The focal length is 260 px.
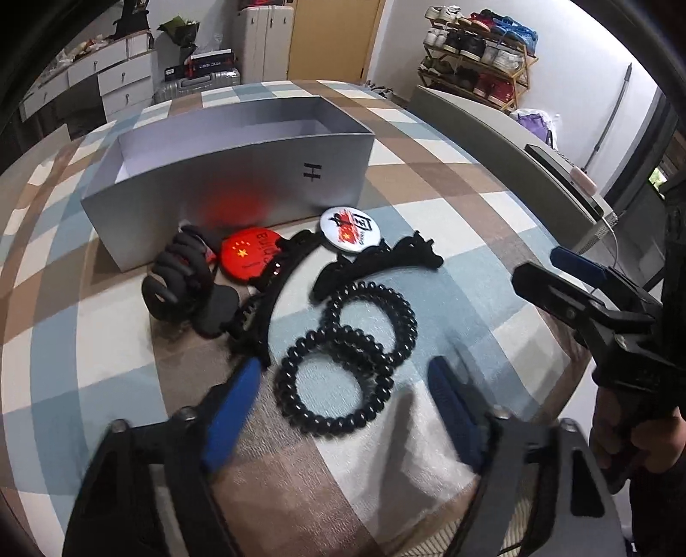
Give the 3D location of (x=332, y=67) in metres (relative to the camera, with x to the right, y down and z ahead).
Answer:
(-0.092, -1.934, 1.643)

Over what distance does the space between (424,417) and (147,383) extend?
0.143 meters

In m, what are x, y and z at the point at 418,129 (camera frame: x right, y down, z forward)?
(0.115, -0.251, 0.338)

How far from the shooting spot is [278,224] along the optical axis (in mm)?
174

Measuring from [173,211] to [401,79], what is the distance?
2.338 metres

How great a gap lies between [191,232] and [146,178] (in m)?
0.043

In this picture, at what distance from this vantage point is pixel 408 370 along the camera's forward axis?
0.132 m

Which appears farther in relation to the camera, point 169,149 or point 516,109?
point 516,109

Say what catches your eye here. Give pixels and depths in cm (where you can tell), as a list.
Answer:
- box (240, 180): 13.1 cm
- table (86, 377)
- coiled ties (347, 356)

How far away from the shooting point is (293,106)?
18.3cm

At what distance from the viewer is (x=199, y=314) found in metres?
0.120

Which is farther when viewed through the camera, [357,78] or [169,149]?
[357,78]

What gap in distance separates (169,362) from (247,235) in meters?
0.089

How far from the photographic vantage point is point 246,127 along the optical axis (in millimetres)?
181

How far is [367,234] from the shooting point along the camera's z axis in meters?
0.175

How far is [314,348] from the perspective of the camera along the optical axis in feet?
0.398

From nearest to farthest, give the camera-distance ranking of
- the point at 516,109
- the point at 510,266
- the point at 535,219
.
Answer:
the point at 510,266 → the point at 535,219 → the point at 516,109

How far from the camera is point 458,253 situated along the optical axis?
189 millimetres
